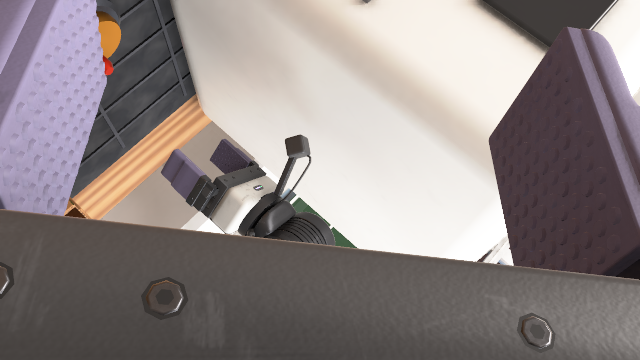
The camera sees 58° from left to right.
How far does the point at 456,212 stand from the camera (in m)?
0.70

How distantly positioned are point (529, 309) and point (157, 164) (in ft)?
4.11

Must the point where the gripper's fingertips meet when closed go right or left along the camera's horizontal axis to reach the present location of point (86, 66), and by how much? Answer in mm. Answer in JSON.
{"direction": "left", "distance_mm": 47}

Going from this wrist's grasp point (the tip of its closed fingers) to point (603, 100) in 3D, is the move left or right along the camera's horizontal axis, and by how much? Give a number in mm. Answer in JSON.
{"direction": "right", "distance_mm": 53}

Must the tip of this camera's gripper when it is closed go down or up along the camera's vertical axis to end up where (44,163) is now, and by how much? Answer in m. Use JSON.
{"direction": "down", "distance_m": 0.025}

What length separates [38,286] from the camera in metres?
0.06

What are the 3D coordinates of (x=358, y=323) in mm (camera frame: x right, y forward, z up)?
(4, 65, -16)

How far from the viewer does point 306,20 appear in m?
0.65

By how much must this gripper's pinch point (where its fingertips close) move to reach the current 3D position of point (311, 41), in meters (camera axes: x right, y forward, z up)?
(-0.010, 0.529, 0.129)

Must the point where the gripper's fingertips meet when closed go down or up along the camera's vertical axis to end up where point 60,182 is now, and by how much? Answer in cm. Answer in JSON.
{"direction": "down", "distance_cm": 2.8}

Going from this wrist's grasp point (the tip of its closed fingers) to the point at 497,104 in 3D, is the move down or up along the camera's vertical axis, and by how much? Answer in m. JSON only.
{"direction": "up", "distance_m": 0.050}

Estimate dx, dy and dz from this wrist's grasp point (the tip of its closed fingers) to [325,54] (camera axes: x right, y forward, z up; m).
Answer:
(0.006, 0.526, 0.114)

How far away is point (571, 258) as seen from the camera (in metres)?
0.11

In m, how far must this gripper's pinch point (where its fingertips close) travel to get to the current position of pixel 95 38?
0.05

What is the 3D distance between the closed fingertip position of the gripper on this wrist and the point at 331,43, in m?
0.53

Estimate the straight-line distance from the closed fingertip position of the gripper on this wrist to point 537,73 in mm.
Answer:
48

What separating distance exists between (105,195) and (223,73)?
42.5 centimetres

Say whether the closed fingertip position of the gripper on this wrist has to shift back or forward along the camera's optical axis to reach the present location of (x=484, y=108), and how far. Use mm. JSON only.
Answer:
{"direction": "forward", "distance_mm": 465}

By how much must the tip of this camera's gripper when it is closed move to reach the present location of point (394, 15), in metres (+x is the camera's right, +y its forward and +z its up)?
(0.081, 0.504, 0.152)

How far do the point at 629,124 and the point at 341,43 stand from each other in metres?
0.55
